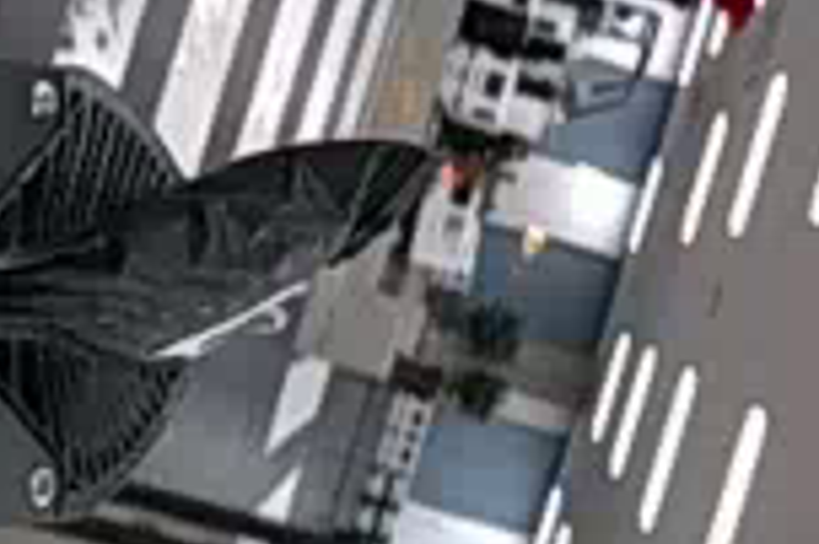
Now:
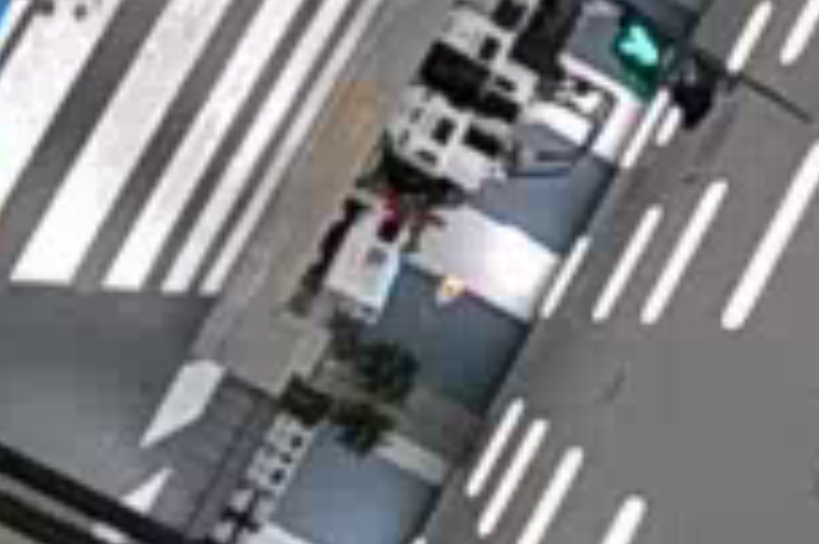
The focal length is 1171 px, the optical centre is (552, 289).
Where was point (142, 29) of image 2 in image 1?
[168, 46]
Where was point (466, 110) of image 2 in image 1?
[512, 59]
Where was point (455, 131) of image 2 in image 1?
[506, 83]
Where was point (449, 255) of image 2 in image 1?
[527, 207]
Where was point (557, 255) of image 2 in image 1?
[633, 185]
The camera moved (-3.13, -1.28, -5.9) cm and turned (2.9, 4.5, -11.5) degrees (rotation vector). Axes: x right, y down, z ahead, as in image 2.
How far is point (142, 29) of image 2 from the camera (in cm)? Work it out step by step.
Match in image 1: (168, 46)
Lens distortion: small
With the camera's turn undone = (168, 46) rotated by (-2.9, -4.5, 11.5) degrees = (121, 19)
Disparity in x = 121 - 142 = -21 px
Pixels from centre = 121 - 552 = -431 px
Depth = (focal length · move right - pixels from centre · move ahead) / disparity = (1171 · (-3.13) - (-431) · (-5.9)) / (-21) = (-3665.23 - 2542.9) / (-21) = -6208.13 / (-21) = 295.6 cm
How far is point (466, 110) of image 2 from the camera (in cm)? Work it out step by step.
Match in image 1: (512, 59)
Lens distortion: small
With the camera's turn undone = (512, 59) rotated by (-2.9, -4.5, 11.5) degrees = (462, 106)
Disparity in x = 462 - 466 = -4 px, too small to triangulate
Depth by eye ≈ 885.2 cm
